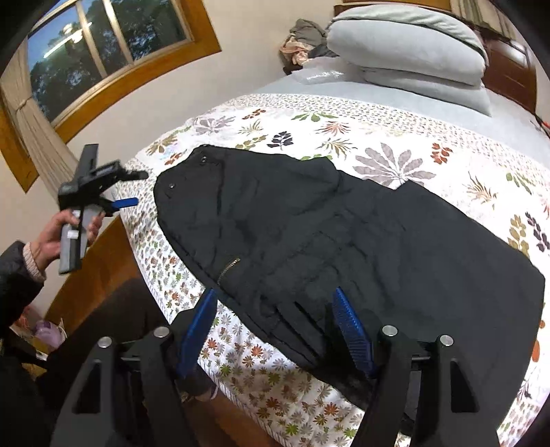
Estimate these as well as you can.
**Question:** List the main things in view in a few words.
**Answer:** Bed, black trousers, pillows, window, curtain, hand-held gripper

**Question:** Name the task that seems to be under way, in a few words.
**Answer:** Folding clothing

**Question:** What depth would a depth sensor at the camera report for pixel 121,290 (mm)?
**Answer:** 292

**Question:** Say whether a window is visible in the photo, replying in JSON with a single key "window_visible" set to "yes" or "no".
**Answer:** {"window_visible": "yes"}

**Question:** Can you tell how far pixel 412,345 is from the camera (mm)?
**Answer:** 63

**Question:** Using depth, how far is the bed at 395,138 from pixel 293,216 (mm)?
**Answer:** 374

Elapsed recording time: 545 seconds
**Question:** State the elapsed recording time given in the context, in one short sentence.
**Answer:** The elapsed recording time is 545 seconds.

